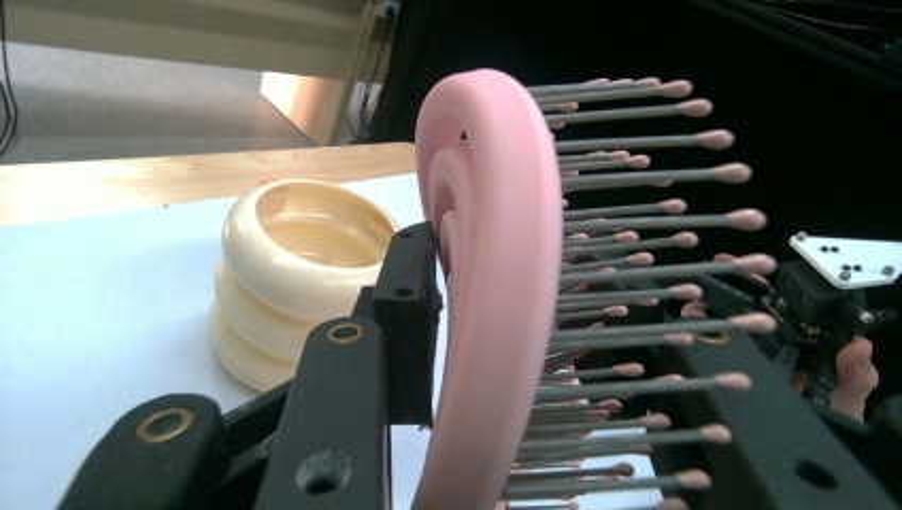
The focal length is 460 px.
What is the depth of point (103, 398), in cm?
23.4
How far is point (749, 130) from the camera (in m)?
0.973
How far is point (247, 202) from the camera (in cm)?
24.1
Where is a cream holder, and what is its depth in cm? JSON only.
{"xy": [309, 234], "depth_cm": 29.8}
